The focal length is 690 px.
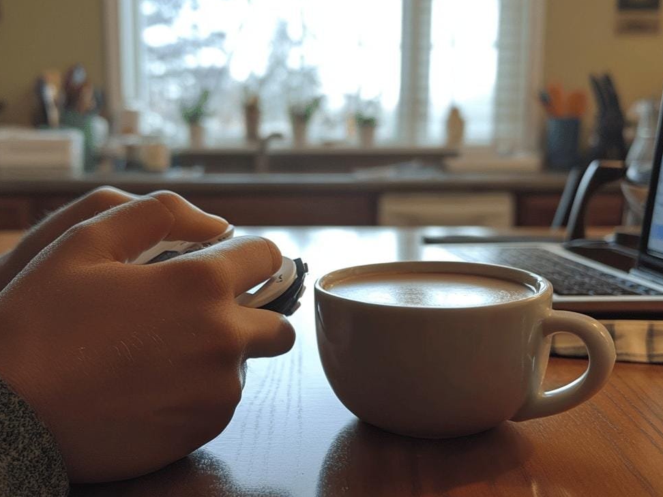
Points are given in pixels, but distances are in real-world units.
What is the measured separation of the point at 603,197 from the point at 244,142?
1436 millimetres

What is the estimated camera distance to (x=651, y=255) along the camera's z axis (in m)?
0.69

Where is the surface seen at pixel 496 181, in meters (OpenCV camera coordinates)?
(0.52, -0.21, 2.17)

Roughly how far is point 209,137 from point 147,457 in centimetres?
267

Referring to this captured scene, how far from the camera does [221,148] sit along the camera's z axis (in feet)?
9.31

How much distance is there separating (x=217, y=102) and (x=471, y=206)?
128 cm

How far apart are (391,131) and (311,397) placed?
2600 mm

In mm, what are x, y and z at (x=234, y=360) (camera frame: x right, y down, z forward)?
(-48, 56, 349)

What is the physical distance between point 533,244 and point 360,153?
77.6 inches

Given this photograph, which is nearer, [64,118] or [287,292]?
[287,292]

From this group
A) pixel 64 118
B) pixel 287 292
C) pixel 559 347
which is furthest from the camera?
pixel 64 118

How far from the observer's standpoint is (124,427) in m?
0.33

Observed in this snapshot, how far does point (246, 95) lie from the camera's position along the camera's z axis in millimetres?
2876

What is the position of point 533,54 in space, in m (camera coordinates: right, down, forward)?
(0.83, -0.80, 2.82)

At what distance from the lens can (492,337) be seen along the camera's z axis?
1.13ft

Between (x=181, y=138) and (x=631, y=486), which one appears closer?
(x=631, y=486)

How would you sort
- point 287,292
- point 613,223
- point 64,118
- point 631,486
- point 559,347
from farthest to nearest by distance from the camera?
point 64,118, point 613,223, point 559,347, point 287,292, point 631,486

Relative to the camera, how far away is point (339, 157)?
2.88m

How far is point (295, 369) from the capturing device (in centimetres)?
50

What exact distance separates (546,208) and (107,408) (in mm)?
2025

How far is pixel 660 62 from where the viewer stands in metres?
2.82

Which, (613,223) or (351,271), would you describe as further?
(613,223)

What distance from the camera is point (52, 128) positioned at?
261cm
